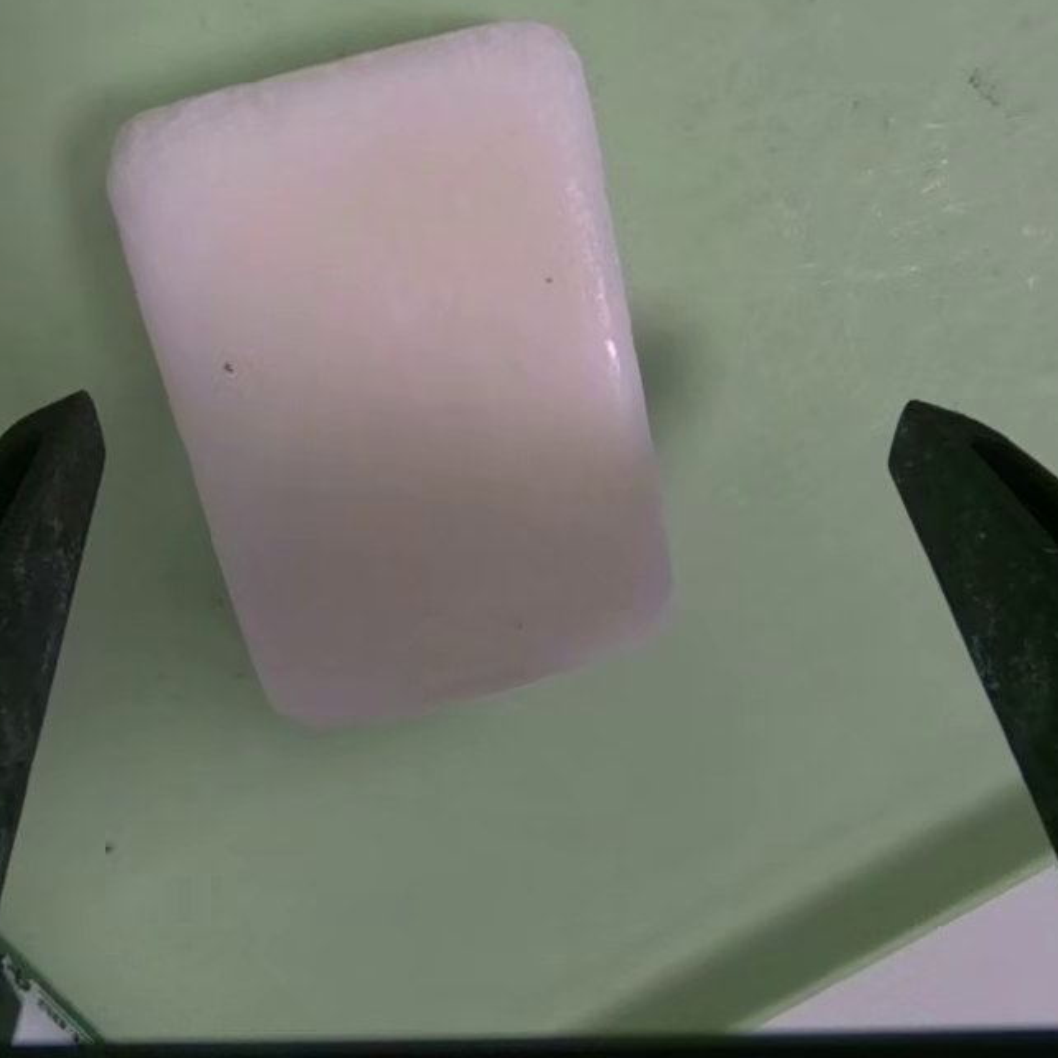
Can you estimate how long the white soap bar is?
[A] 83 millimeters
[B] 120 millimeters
A
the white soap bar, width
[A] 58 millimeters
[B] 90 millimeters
A
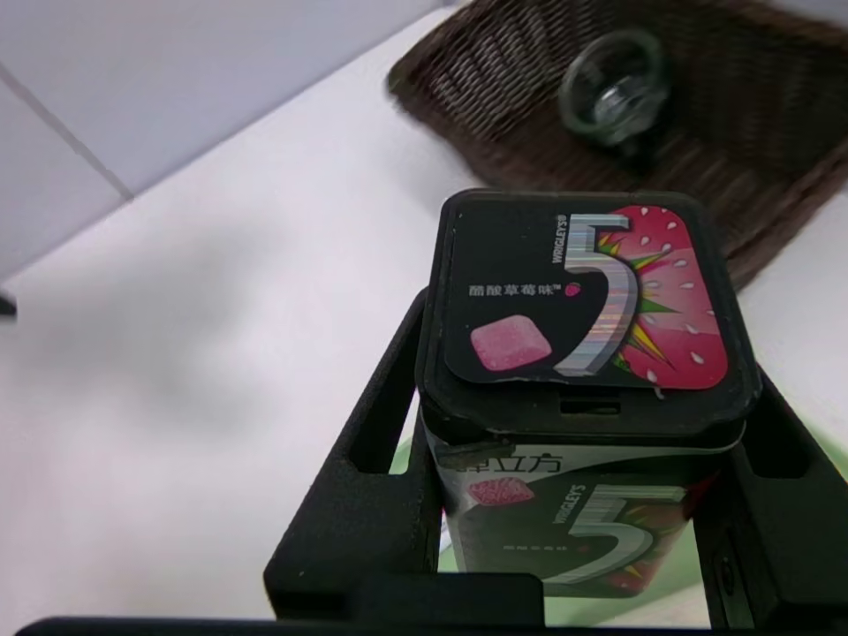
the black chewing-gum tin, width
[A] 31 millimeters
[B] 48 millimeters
B
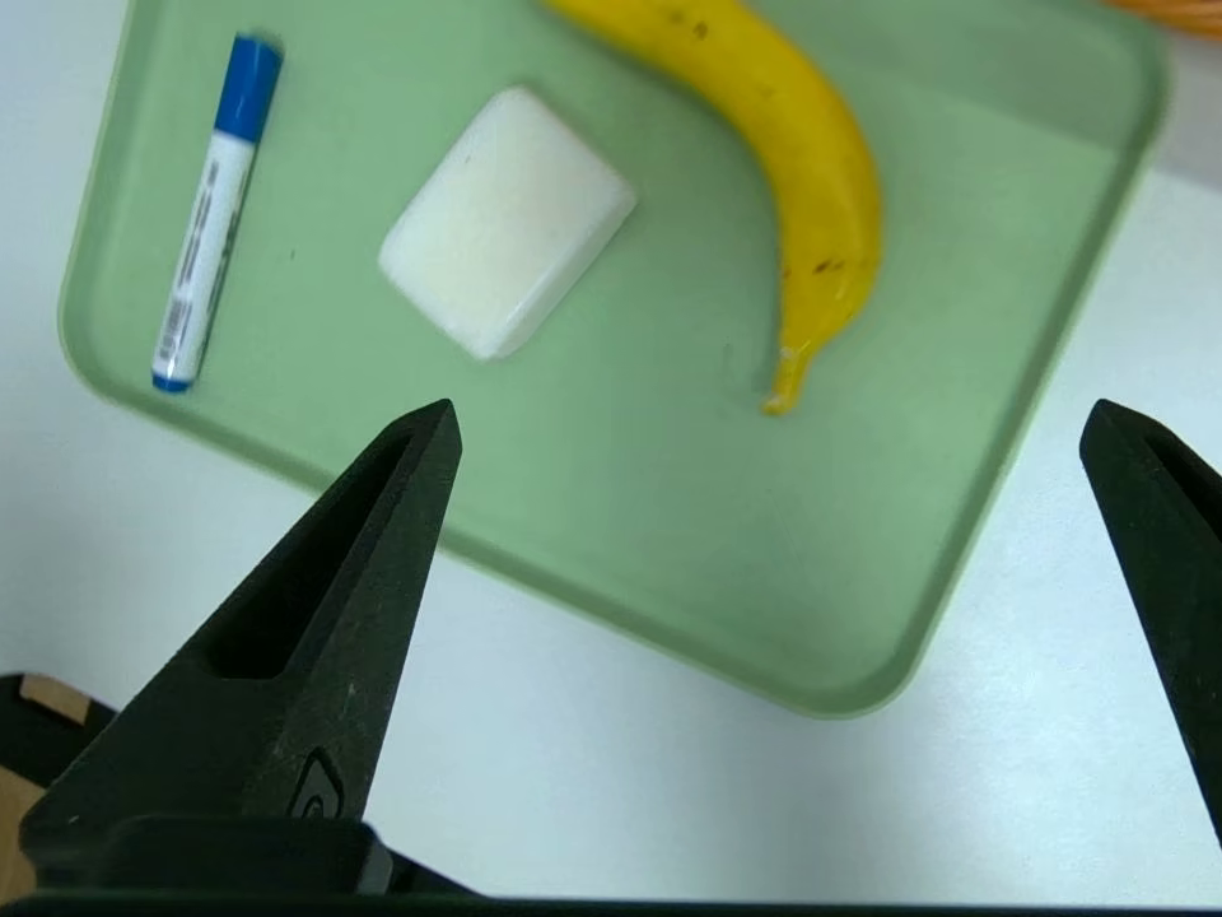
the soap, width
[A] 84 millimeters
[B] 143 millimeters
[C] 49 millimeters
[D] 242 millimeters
A
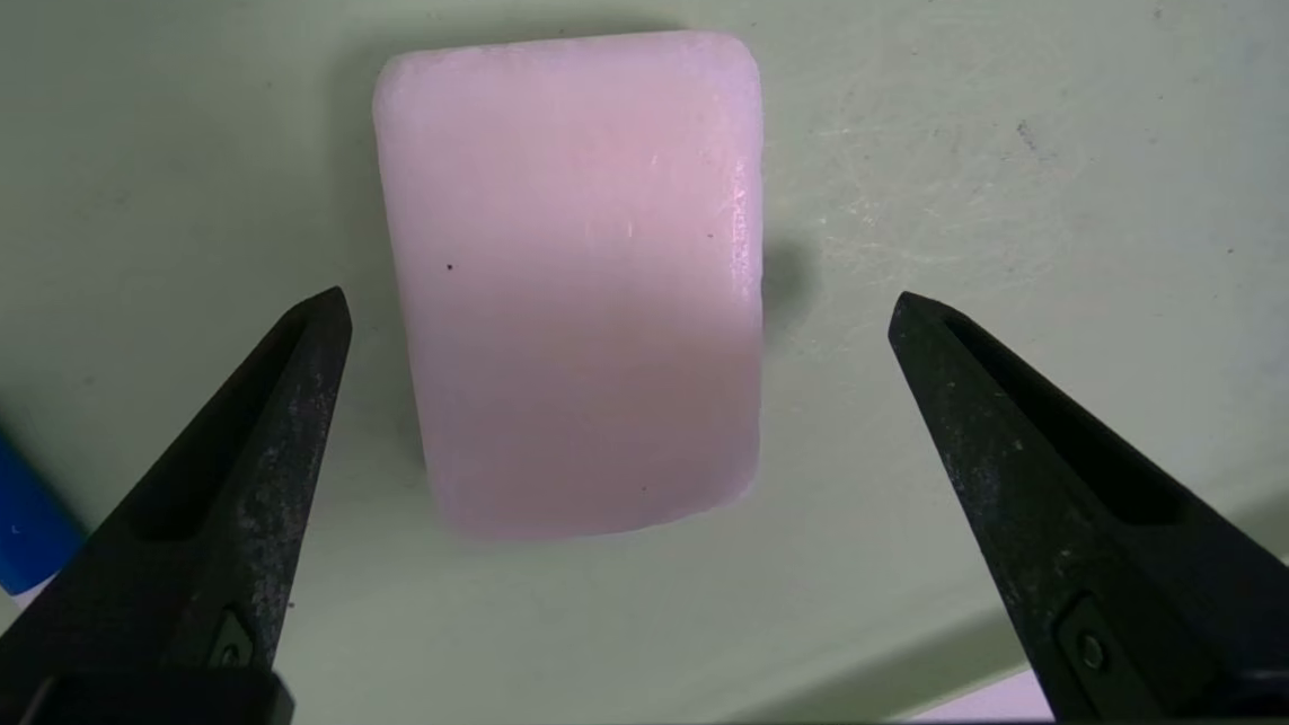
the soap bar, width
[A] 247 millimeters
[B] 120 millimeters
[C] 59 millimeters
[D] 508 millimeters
C
